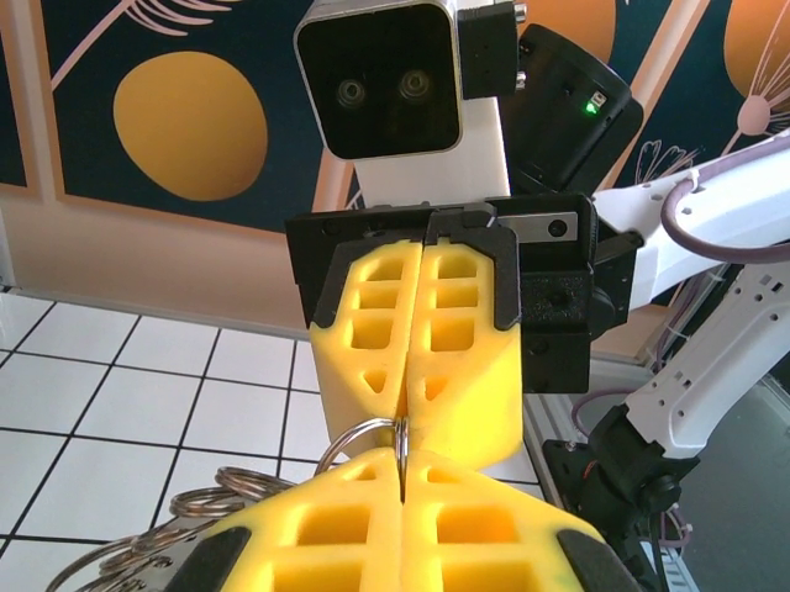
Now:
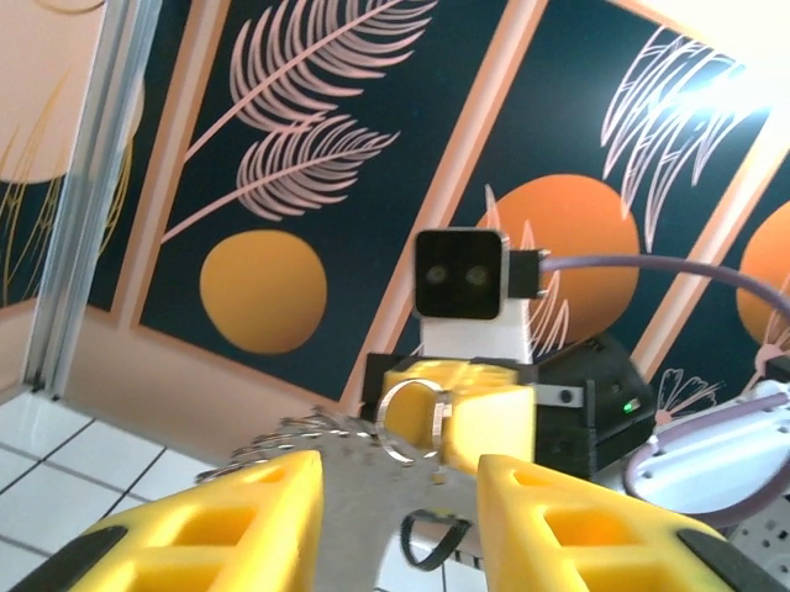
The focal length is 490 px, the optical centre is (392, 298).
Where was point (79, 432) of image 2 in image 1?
[44, 316]
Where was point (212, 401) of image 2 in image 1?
[176, 260]
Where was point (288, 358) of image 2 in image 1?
[242, 200]
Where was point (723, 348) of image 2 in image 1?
[705, 107]
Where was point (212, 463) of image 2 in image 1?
[196, 322]
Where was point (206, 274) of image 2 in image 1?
[120, 121]
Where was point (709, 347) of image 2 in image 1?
[689, 108]
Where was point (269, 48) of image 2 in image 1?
out of view
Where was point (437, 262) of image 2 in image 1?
moved
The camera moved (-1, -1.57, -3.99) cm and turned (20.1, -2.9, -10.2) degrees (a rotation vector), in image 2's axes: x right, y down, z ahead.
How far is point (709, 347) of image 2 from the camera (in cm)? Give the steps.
Match in image 1: (689, 108)
Lens distortion: small
Without the rotation = (689, 108) rotated by (-20.1, 2.9, 10.2) degrees = (721, 340)
Parallax in x = 721 - 709 = 12 px
Pixels from centre = 721 - 392 = 329 px
Depth = (focal length * move right - pixels from centre * move ahead) / parallax = (490 * (-1) - 329 * (-3.99)) / 12 = (-490 - (-1312.71)) / 12 = 822.71 / 12 = 68.6 cm
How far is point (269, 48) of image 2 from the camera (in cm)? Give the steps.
Match in image 1: out of view, so can't triangulate
Depth by eye ≈ 59.2 cm
